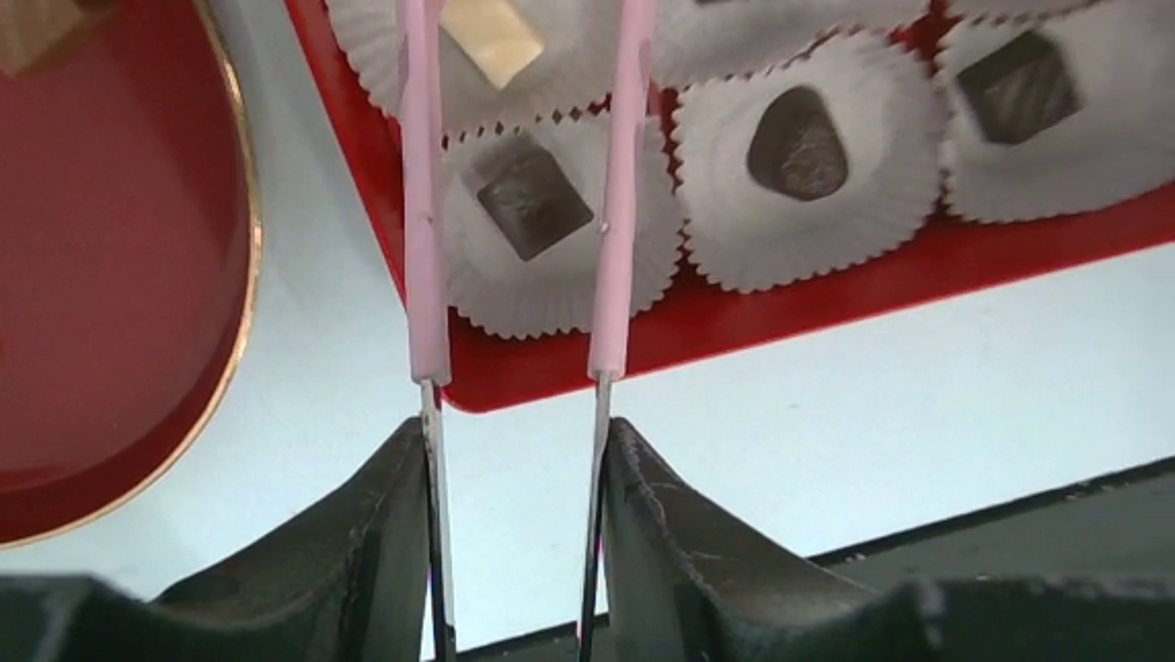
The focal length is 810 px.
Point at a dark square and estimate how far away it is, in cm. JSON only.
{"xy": [526, 196], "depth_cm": 24.8}
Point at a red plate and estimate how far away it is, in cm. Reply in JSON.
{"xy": [89, 216], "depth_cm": 26.7}
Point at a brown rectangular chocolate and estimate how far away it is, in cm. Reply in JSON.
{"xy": [38, 21], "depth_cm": 22.5}
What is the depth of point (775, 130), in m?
0.246
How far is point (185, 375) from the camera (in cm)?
29.2
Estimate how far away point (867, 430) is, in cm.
31.1
